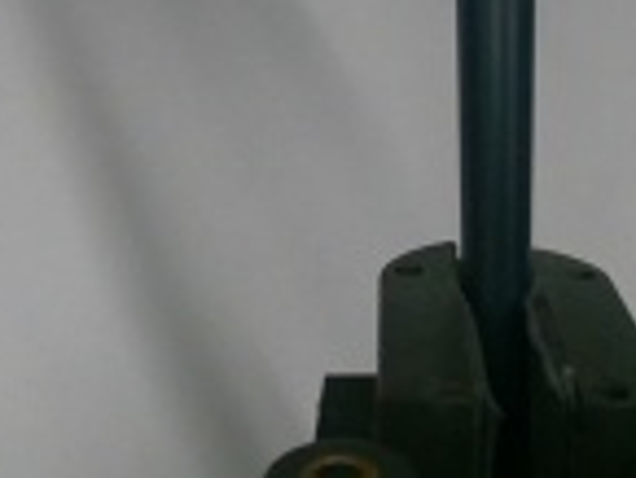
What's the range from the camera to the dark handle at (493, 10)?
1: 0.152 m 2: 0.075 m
2
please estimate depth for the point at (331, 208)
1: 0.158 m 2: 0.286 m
1
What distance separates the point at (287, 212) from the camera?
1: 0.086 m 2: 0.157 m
2
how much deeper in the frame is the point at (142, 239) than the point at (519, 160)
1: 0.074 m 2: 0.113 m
1
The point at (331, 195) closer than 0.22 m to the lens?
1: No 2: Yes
2
